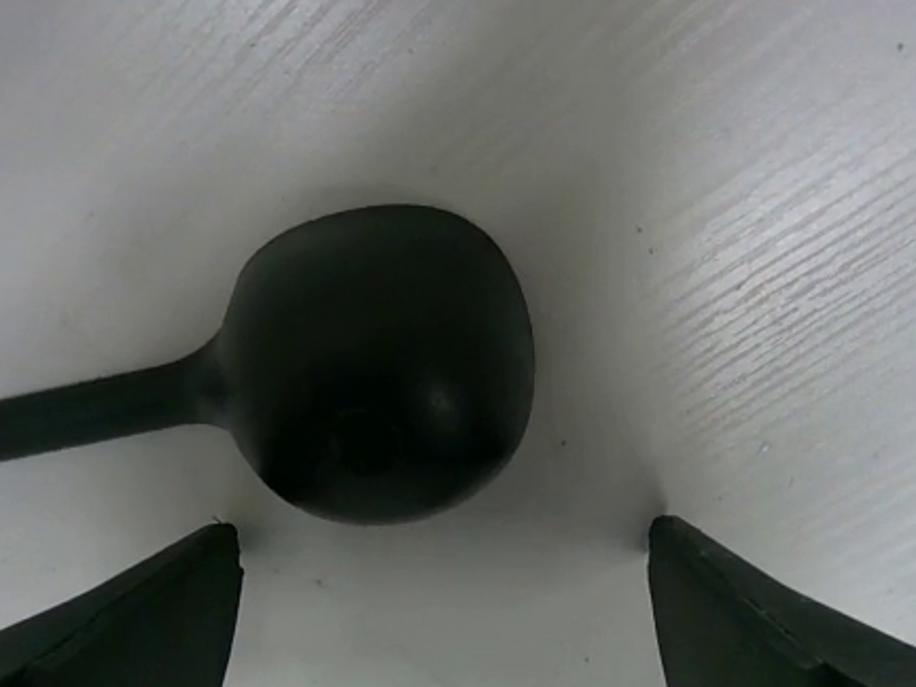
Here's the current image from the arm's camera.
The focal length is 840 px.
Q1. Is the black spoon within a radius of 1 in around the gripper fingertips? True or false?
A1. False.

